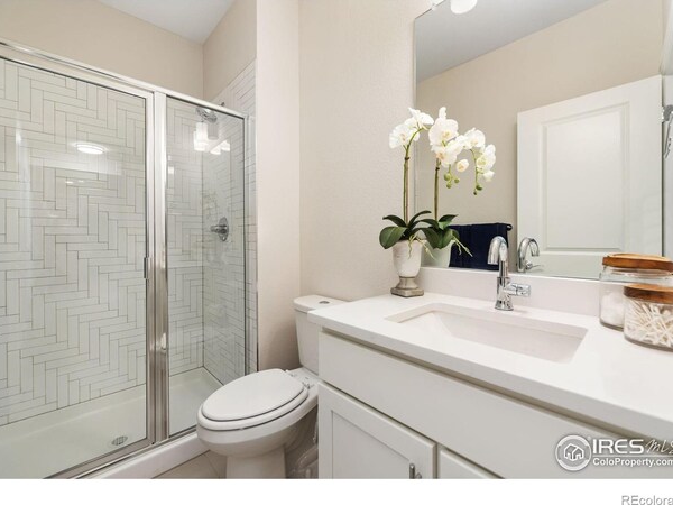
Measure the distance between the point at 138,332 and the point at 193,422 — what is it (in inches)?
20.8

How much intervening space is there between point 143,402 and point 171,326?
37 cm

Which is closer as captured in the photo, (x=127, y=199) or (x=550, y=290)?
(x=550, y=290)

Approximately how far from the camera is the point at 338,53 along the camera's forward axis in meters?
1.42

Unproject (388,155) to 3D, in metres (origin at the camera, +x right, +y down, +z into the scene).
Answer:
(0.21, -0.40, 1.23)

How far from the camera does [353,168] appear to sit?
54.0 inches

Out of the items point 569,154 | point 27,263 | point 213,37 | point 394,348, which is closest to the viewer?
point 394,348

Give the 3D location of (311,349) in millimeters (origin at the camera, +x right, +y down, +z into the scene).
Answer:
(-116, 442, 1359)

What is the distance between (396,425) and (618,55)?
1.06m

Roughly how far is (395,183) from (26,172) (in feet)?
5.62

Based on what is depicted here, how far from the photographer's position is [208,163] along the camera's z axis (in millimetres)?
1708

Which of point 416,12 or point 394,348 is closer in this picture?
point 394,348

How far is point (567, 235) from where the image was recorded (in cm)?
85

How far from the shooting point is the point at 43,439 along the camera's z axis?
4.40ft

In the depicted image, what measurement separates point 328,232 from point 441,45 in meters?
0.89

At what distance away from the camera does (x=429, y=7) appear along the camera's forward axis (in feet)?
3.62

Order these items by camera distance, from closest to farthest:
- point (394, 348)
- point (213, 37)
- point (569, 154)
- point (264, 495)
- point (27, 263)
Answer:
point (264, 495) < point (394, 348) < point (569, 154) < point (27, 263) < point (213, 37)

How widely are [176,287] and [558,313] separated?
165cm

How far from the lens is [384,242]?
98 cm

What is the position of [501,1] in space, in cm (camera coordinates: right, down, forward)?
(53, -81, 97)

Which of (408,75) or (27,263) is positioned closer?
(408,75)

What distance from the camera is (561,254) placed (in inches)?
33.5

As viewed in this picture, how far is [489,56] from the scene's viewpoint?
38.9 inches
